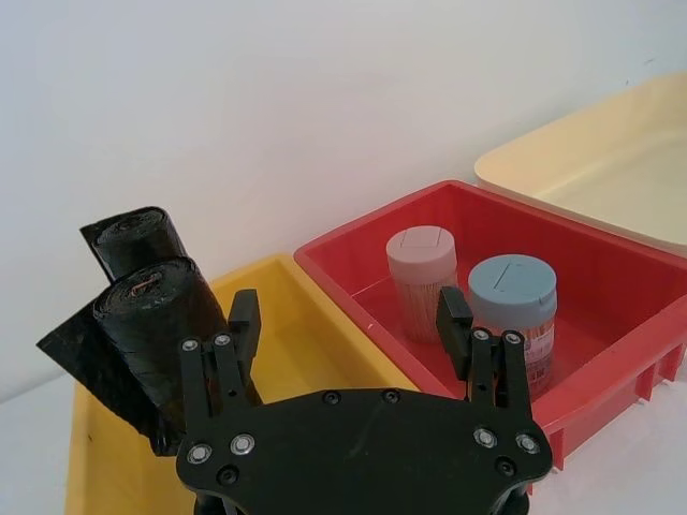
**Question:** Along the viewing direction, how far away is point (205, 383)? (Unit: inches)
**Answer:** It's roughly 5.5 in from the lens.

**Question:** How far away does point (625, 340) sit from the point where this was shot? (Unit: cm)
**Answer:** I'd estimate 22.7 cm.

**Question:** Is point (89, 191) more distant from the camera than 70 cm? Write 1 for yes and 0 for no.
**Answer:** 0

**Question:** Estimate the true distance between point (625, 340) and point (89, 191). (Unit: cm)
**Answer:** Looks like 41.4 cm.

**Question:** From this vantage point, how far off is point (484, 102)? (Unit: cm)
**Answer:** 53.3 cm, roughly.

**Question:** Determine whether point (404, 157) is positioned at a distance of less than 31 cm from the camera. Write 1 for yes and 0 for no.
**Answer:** 0

